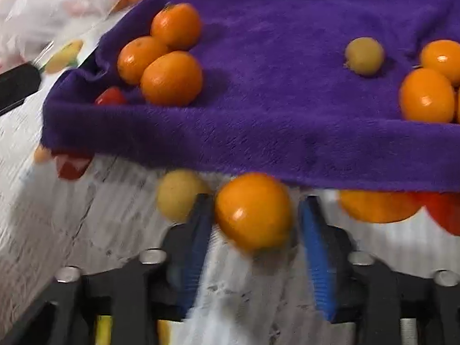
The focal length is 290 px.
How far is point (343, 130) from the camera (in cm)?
11.4
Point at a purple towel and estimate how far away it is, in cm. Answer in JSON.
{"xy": [299, 37], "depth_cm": 22.0}
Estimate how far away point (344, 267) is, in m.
0.075
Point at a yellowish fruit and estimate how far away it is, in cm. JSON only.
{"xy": [180, 193], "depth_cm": 12.5}
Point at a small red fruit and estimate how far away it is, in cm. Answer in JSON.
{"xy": [111, 96], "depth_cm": 18.1}
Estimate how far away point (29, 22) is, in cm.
24.7
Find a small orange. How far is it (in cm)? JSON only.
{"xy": [255, 210], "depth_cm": 10.6}
